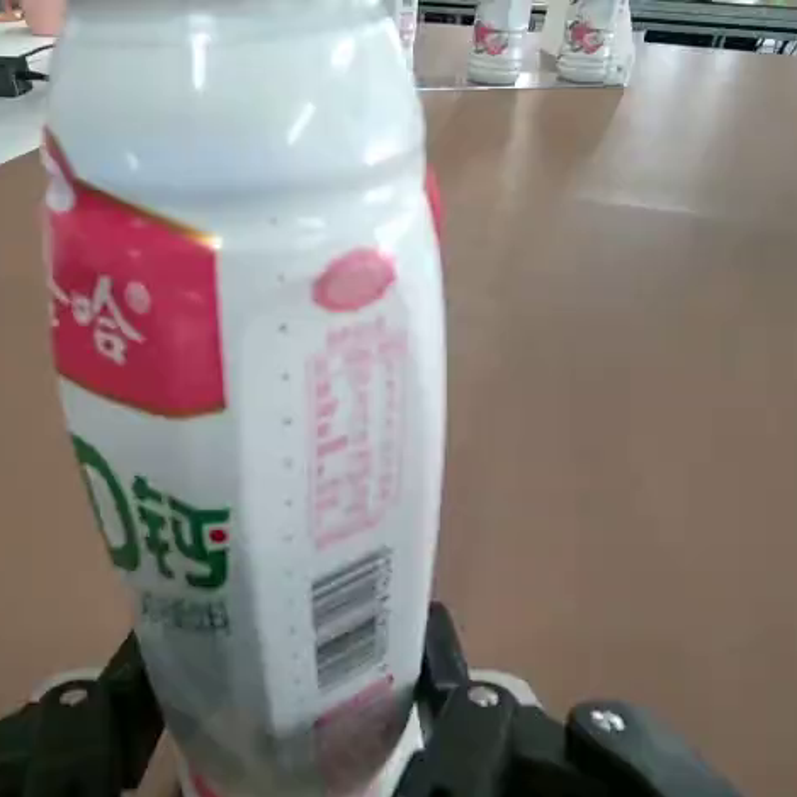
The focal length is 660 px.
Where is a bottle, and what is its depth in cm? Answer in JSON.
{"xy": [242, 242], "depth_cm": 6.5}
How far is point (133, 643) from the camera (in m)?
0.130
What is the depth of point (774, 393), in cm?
31.6
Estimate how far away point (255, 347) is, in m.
0.070
